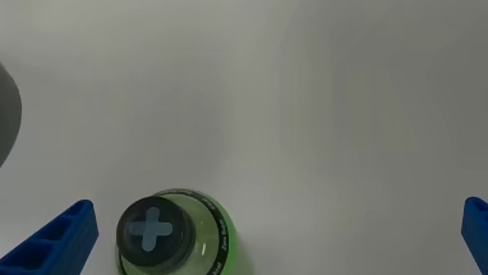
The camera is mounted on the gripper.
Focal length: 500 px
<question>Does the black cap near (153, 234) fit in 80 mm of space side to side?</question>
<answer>Yes.</answer>
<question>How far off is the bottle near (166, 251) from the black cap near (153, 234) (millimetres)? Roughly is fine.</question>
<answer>9 mm.</answer>
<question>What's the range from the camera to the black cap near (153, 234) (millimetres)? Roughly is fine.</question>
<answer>209 mm.</answer>
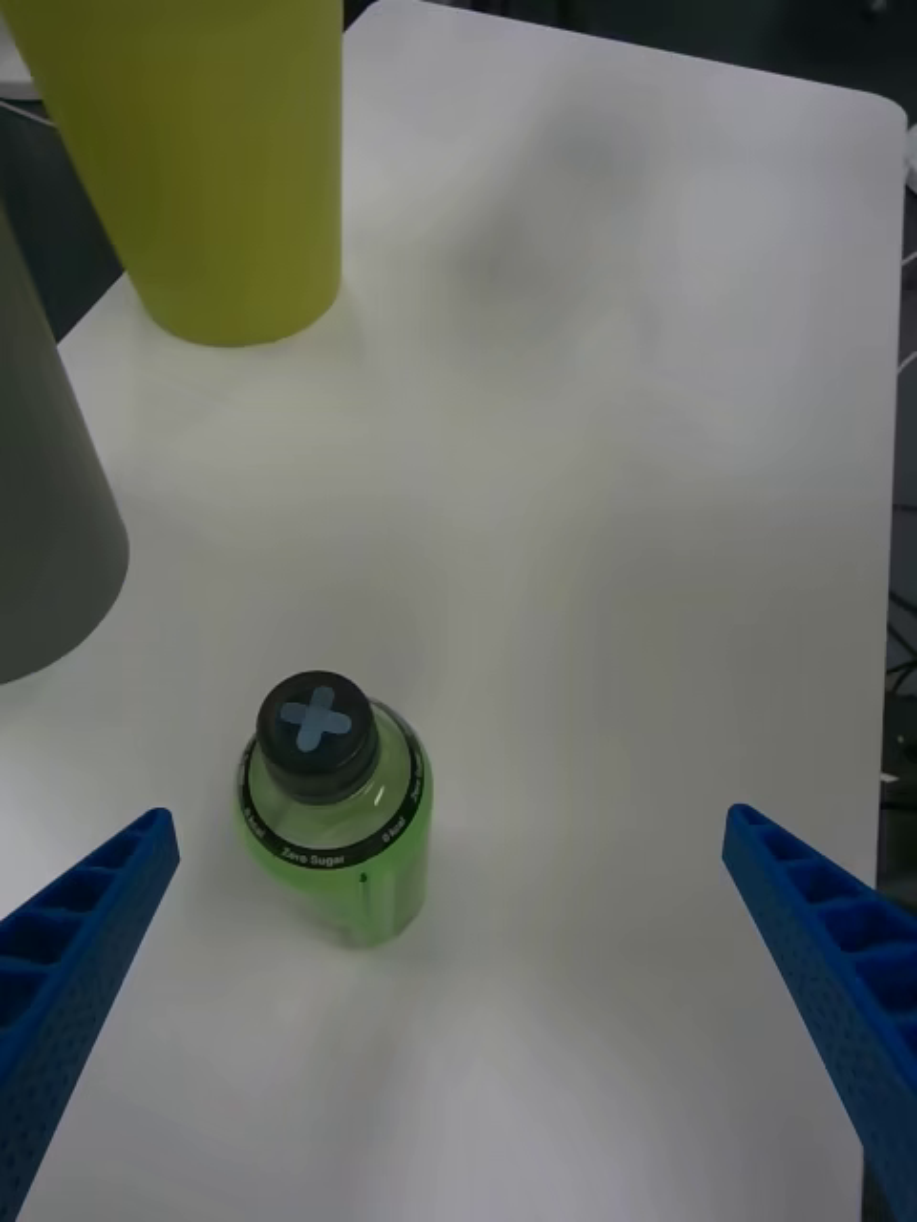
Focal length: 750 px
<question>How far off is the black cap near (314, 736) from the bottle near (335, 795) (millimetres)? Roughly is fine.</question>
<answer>20 mm.</answer>
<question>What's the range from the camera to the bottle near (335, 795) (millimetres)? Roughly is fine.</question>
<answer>197 mm.</answer>
